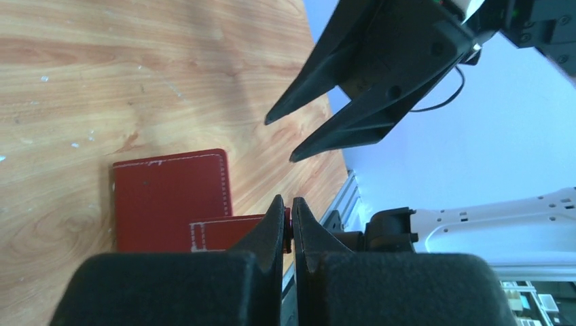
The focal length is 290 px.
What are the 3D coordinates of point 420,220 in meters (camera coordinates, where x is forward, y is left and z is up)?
(0.402, -0.175, -0.075)

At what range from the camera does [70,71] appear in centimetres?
18.0

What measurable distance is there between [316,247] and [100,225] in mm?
159

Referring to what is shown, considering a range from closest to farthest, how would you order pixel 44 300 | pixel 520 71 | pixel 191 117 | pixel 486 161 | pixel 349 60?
pixel 44 300 < pixel 349 60 < pixel 191 117 < pixel 520 71 < pixel 486 161

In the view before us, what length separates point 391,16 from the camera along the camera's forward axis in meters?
0.181

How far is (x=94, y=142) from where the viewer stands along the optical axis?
186 mm

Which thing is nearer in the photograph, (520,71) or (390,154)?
(520,71)

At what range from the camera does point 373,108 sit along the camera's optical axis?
184 millimetres

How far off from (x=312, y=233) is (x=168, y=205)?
0.391 feet

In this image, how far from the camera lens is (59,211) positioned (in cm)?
16.3

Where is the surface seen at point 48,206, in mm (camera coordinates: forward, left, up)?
(158, 134, -22)

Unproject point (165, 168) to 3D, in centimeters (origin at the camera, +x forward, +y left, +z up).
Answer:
(18.2, 8.0, -0.1)

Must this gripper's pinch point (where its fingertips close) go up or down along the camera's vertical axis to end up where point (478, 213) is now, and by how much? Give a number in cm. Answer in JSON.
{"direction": "down", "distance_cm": 4.2}

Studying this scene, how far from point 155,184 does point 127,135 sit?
52 millimetres

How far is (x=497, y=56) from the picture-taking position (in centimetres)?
56.5

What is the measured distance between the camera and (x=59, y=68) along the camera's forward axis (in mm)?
175

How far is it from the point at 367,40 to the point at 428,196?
596 mm

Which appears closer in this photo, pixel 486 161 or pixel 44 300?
pixel 44 300

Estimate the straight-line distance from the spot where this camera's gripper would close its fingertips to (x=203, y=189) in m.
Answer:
0.062

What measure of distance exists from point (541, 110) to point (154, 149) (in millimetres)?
689

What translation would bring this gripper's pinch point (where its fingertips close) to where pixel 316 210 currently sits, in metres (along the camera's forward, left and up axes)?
(0.339, -0.039, -0.055)

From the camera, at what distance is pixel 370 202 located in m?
0.771

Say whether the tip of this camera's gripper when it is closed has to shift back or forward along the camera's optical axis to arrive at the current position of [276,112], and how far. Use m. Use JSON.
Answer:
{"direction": "forward", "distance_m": 0.062}

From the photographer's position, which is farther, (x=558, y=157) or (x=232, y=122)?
(x=558, y=157)

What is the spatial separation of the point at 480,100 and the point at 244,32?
1.648 ft

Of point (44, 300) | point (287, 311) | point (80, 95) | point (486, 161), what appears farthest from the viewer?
point (486, 161)

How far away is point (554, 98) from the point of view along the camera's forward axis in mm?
551
